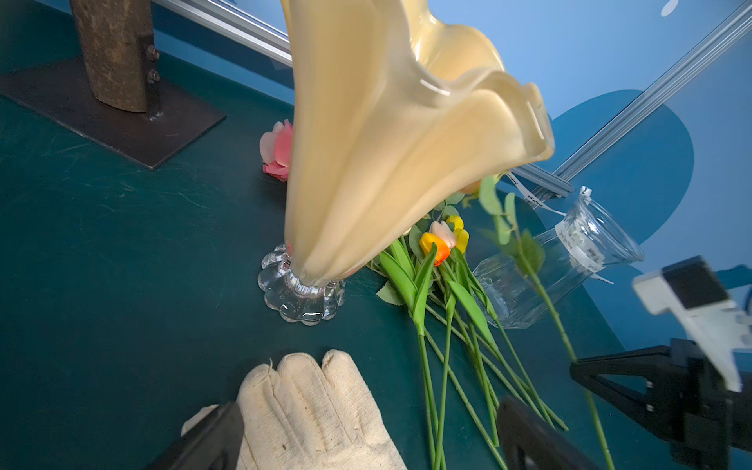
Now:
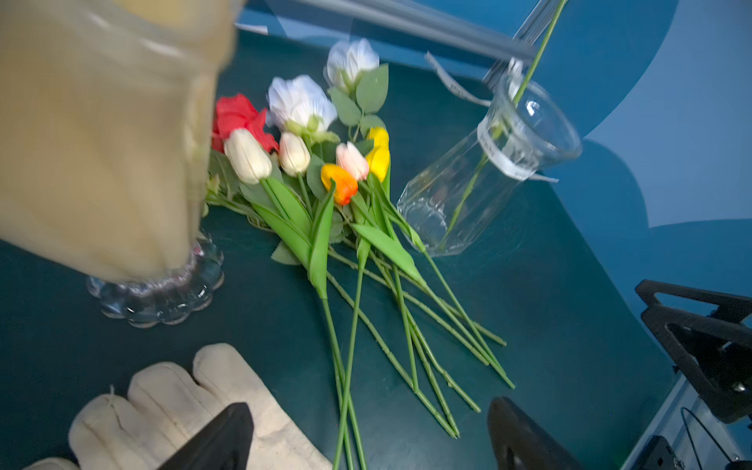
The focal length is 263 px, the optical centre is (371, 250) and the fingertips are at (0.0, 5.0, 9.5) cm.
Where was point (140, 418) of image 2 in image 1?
[286, 393]
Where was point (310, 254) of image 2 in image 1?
[416, 296]
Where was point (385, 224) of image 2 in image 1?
[468, 289]
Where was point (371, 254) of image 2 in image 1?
[455, 312]
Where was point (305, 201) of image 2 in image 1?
[408, 256]
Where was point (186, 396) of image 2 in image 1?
[319, 386]
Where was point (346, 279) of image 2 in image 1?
[431, 329]
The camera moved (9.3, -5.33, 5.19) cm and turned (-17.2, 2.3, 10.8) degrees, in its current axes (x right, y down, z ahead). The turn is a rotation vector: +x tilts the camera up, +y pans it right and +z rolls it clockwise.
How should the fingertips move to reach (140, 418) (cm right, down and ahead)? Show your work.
Match in image 1: (286, 393)
Lens distortion: small
Without the rotation = (286, 393) rotated by (17.2, -2.3, -10.8) degrees = (303, 316)
Disparity in x = 303 − 140 = 163 px
Pixels from centre = 303 − 371 = -68 px
Depth = (focal length × move right − pixels from centre × move ahead) ÷ disparity = (263 × 9.3 − (-68) × 5.19) ÷ 163 = (2445.9 − (-352.92)) ÷ 163 = 2798.82 ÷ 163 = 17.2 cm
Right of the camera ≈ -15.2 cm
Down from the camera ≈ 10.3 cm
From the fingertips = (right, down, depth) − fingertips = (-15.2, 10.3, 17.2) − (0.0, 5.0, 9.5) = (-15.2, 5.3, 7.7) cm
Would the fingertips close on that exact spot? no
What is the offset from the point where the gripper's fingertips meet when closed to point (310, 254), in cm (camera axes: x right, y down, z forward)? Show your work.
Match in image 1: (416, 296)
Lens distortion: small
Without the rotation = (416, 296) rotated by (17.2, -2.3, -10.8) degrees = (405, 209)
Disparity in x = 405 − 310 = 95 px
Pixels from centre = 405 − 371 = 34 px
Depth = (focal length × move right − pixels from centre × move ahead) ÷ disparity = (263 × 9.3 − 34 × 5.19) ÷ 95 = (2445.9 − 176.46) ÷ 95 = 2269.44 ÷ 95 = 23.9 cm
Right of the camera = (x − centre x) × depth ÷ focal length = (310 − 371) × 23.9 ÷ 263 = -5.5 cm
Down from the camera = (y − centre y) × depth ÷ focal length = (254 − 250) × 23.9 ÷ 263 = 0.4 cm
From the fingertips = (right, down, depth) − fingertips = (-5.5, 0.4, 23.9) − (0.0, 5.0, 9.5) = (-5.5, -4.6, 14.4) cm
Would the fingertips close on that exact spot? no
